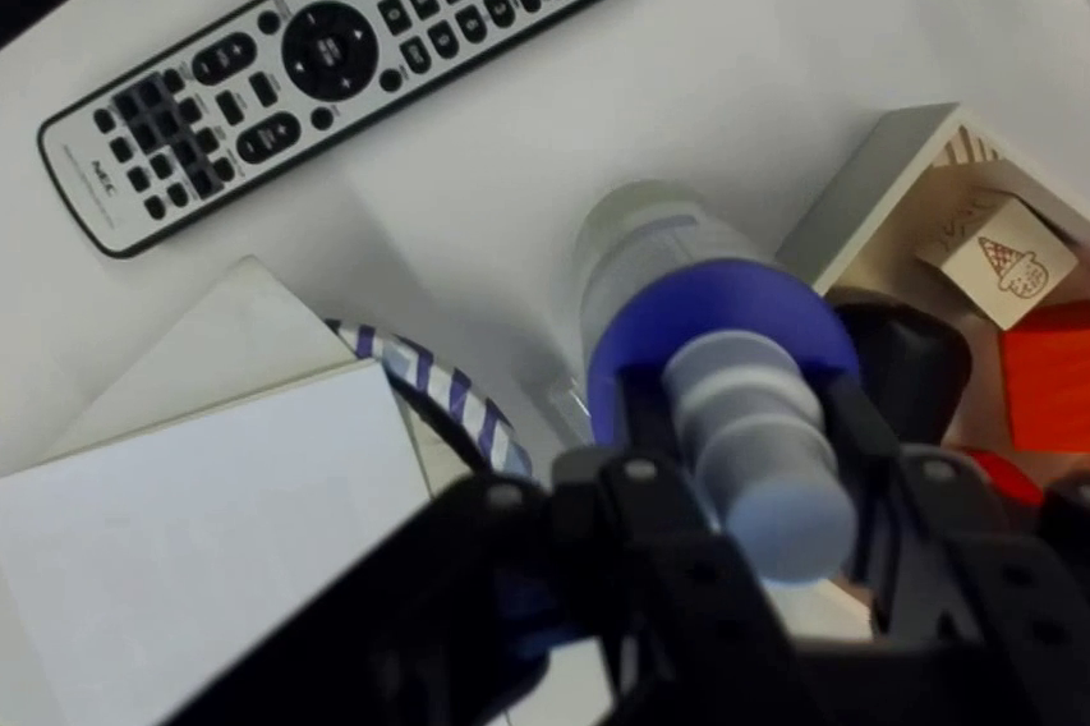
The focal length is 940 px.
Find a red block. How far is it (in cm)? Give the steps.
Pixel: (1066, 380)
Edges: (1057, 304), (1072, 453)
Size in the image = √((1072 - 1057)² + (453 - 304)²) = 150 px
Physical size ≈ 4.8 cm
Distance = focal length × physical size / size in the image = 940 × 4.8 / 150 = 30.1 cm
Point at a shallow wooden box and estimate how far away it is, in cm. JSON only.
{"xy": [870, 192], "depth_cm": 27.9}
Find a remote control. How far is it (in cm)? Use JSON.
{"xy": [354, 56], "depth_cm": 29.3}
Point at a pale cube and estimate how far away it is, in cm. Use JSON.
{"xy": [1003, 258], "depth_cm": 29.5}
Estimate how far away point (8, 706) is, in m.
0.315
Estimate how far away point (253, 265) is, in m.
0.285
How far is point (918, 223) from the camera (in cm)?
31.4
